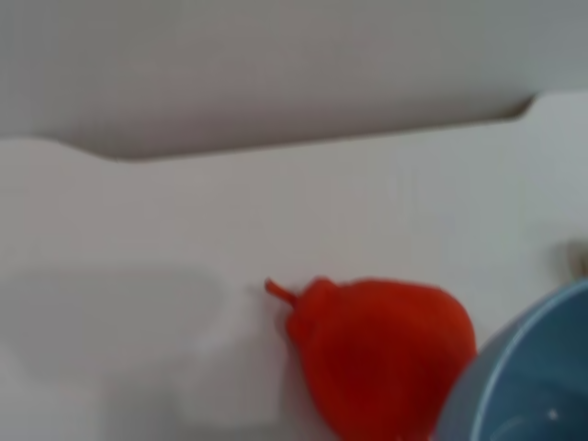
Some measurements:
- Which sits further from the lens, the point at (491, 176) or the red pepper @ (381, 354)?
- the point at (491, 176)
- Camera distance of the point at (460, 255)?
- 35.2 cm
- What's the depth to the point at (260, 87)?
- 33.8 cm
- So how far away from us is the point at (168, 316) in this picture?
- 27.5 cm
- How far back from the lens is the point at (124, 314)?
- 26.9 cm
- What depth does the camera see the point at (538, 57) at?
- 42.2 cm
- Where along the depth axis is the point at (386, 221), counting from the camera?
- 34.9 cm
